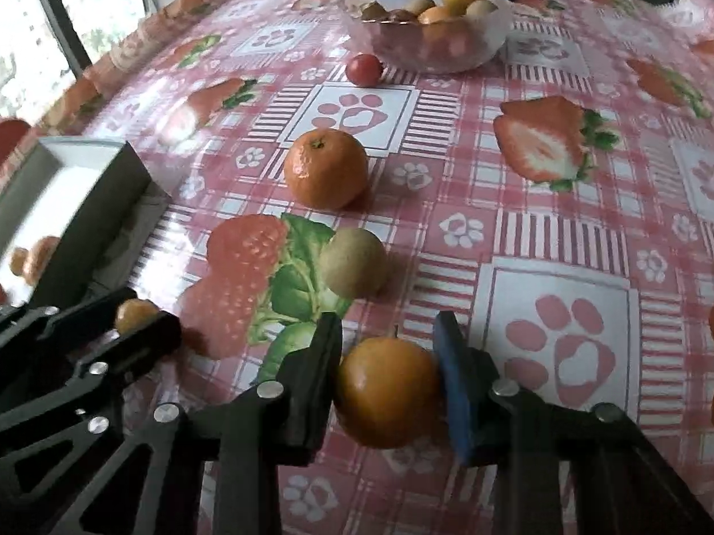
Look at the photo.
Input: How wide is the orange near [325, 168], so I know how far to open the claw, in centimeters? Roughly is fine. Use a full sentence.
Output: The orange near [325, 168] is approximately 4 centimeters in width.
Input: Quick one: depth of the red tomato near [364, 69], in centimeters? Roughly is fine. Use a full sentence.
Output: The red tomato near [364, 69] has a depth from the camera of 21 centimeters.
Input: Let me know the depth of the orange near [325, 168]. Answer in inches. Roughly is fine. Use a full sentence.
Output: The orange near [325, 168] lies at roughly 6 inches from the camera.
